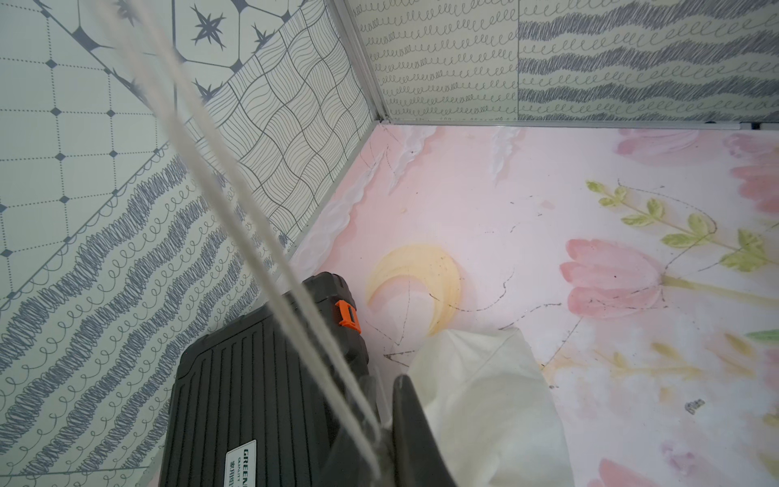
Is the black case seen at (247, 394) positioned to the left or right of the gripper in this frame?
left

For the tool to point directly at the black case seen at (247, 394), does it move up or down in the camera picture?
down

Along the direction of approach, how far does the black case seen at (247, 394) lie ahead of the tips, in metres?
0.158

